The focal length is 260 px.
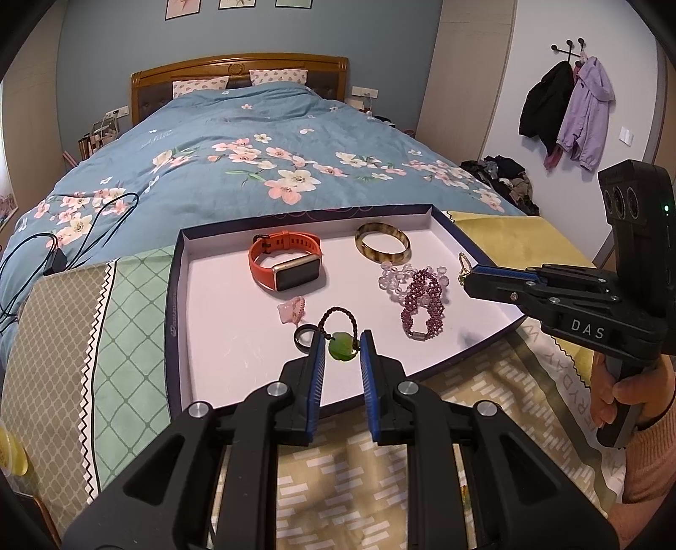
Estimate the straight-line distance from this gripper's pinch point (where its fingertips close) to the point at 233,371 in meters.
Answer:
0.09

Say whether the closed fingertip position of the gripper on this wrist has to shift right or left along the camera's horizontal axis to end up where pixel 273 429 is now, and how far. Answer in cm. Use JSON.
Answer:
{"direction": "left", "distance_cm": 2.0}

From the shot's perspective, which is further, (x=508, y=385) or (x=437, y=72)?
(x=437, y=72)

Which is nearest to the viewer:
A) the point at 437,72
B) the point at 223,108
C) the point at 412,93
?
the point at 223,108

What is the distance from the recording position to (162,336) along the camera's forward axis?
6.55 inches

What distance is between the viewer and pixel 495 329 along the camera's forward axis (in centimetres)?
21.8

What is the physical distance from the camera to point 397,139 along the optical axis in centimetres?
106.4

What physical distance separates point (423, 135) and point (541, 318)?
8.877 ft

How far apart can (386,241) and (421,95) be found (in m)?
2.65

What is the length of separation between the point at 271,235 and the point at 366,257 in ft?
0.33

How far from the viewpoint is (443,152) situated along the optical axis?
6.897ft

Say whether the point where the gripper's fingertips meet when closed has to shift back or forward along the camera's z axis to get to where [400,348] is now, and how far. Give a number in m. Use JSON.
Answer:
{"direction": "forward", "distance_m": 0.062}

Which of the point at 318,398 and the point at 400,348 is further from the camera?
the point at 400,348

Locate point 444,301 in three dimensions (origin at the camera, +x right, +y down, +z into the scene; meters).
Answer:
(0.100, 0.028, 0.238)

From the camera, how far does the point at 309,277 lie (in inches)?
8.85

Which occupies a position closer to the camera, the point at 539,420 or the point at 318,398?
the point at 318,398

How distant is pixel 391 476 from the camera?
0.398ft

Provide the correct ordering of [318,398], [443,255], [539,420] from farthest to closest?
1. [443,255]
2. [539,420]
3. [318,398]

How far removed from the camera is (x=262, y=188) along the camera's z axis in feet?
1.49

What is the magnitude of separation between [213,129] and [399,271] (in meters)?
0.85

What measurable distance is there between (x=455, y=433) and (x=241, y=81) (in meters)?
2.19

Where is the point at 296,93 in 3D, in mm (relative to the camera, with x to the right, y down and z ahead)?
(-304, -1230, 1470)

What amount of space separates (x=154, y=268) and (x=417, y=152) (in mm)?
1049

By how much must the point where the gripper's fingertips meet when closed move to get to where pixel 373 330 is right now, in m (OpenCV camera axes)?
(0.026, 0.011, 0.072)

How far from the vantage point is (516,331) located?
219mm

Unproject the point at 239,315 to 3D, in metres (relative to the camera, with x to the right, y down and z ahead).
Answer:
(-0.081, 0.034, 0.194)

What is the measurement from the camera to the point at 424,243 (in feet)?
0.99
